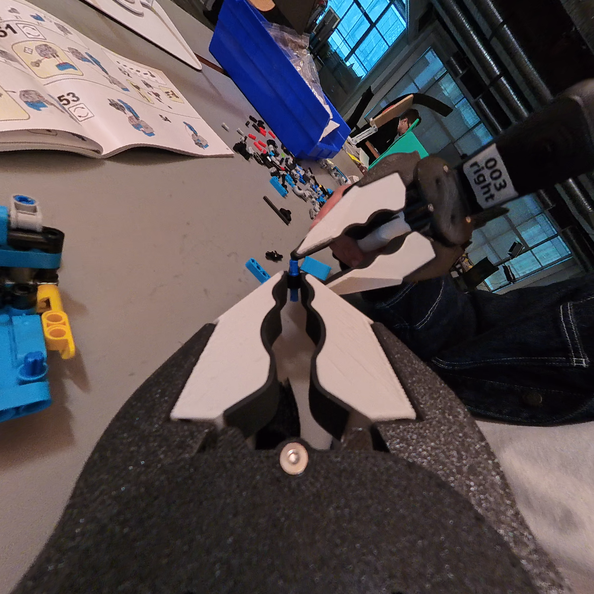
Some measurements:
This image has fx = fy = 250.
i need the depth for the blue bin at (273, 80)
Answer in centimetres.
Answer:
Around 46.9 cm.
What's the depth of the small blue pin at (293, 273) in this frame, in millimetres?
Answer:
The camera is 139 mm from the small blue pin at (293, 273).
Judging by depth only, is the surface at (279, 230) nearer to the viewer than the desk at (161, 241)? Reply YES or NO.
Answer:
NO.
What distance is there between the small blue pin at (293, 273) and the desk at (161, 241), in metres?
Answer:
It comes to 0.109 m.
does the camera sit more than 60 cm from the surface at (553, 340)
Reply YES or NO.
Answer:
NO.
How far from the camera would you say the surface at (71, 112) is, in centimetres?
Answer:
Close to 17.8 cm.
